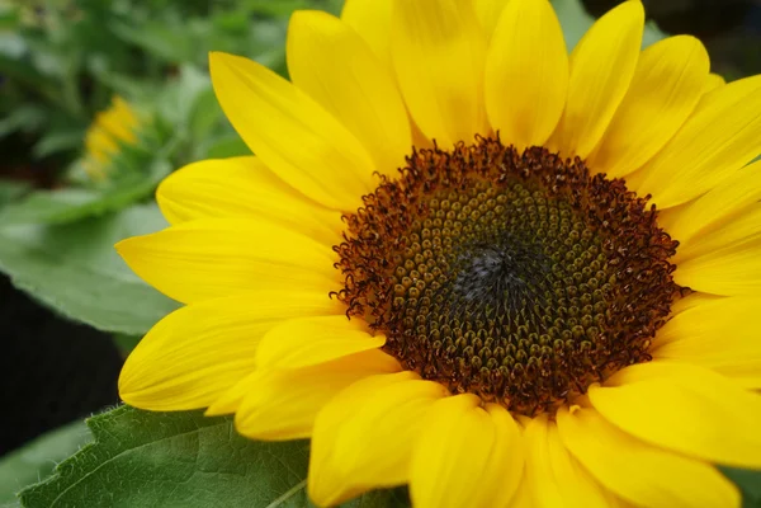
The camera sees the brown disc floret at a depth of 282 mm.
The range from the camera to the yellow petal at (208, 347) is 260 mm.
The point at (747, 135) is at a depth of 272 mm.
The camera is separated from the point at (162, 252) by 270 mm.
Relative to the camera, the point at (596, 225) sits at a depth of 291 mm.
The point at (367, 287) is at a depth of 282 mm.
